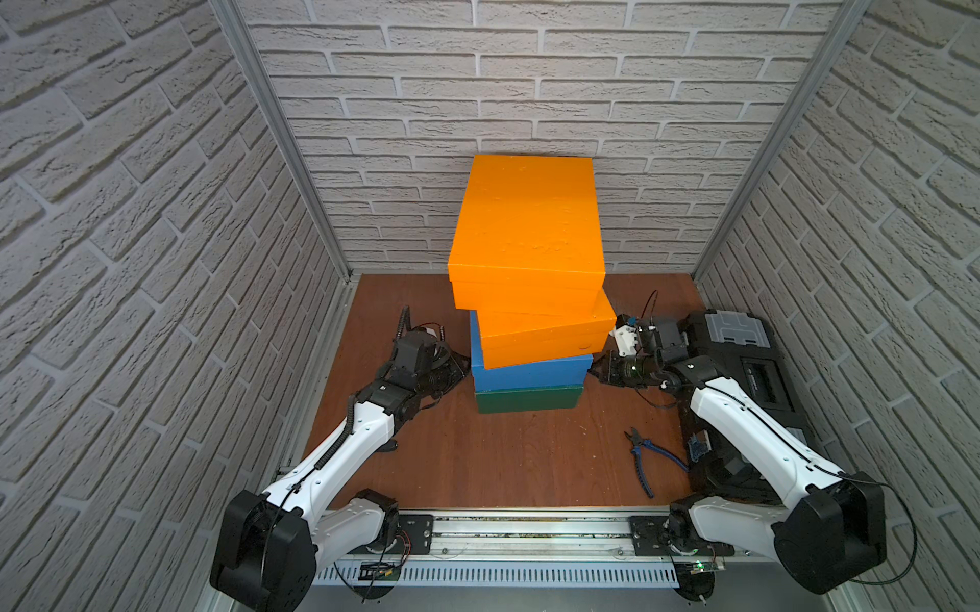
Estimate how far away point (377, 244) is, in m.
1.19
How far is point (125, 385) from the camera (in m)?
0.54
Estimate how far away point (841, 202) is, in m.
0.73
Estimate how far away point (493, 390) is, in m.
0.83
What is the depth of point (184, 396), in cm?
63.8
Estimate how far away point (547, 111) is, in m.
0.87
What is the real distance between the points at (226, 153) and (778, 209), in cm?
123.8
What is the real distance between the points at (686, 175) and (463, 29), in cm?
66.7
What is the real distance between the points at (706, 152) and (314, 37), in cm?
94.4
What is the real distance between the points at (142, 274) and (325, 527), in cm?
46.3
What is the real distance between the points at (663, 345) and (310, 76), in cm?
92.1
